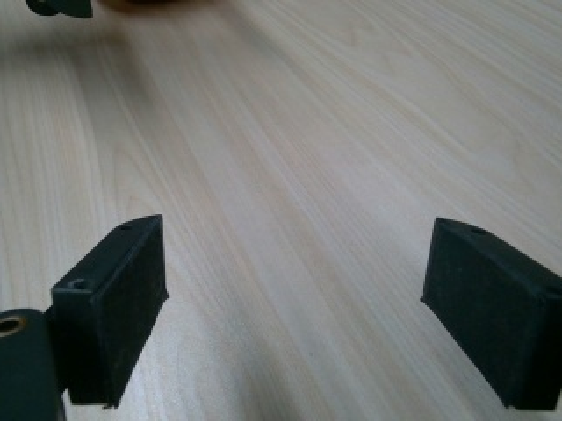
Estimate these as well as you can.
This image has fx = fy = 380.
I want to know how far point (185, 162) is from the camera. No need to be exact. Reply in plain English.
=> Looks like 20 cm.
delta depth point (362, 65) vs point (64, 348)? No need to be exact. Reply in plain English.
=> Roughly 18 cm.
Determine the distance from point (362, 65) to point (364, 160). No need to be exact. Reply in plain English.
=> Looks like 8 cm.
Depth of point (452, 174) from the viewer? No need to be exact. Reply in plain English.
=> The camera is 19 cm from point (452, 174).
